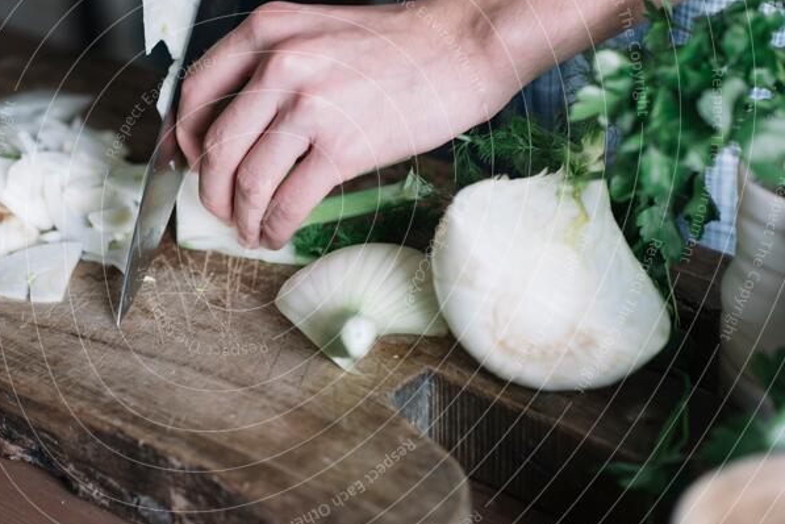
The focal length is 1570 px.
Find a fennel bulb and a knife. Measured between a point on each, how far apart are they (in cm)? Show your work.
Fennel bulb: pixel (545, 283), depth ≈ 67.8 cm
Knife: pixel (168, 146), depth ≈ 77.3 cm
Gap in the image plane ≈ 18.0 cm
Depth gap = 77.3 - 67.8 = 9.5 cm
Straight-line distance = sqrt(gap in the image plane^2 + depth gap^2) = sqrt(18.0^2 + 9.5^2) = 20.4 cm
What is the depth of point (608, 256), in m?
0.682
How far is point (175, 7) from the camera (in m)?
0.781
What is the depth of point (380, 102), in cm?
71.9
